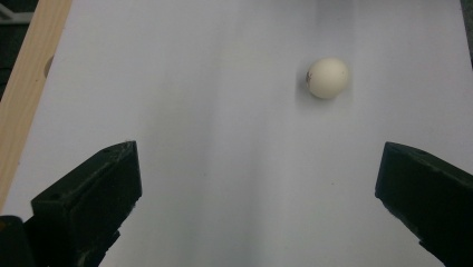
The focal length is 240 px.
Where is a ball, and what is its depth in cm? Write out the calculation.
Position in the image: (328, 78)
Edge pixels: (306, 78), (349, 78)
Span in pixels = 349 − 306 = 43 px
True span ≈ 4.0 cm
Distance = focal length × true span ÷ span in pixels = 240 × 4.0 ÷ 43 = 22.3 cm
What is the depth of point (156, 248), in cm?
24.8
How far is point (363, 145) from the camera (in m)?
0.238
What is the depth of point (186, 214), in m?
0.252
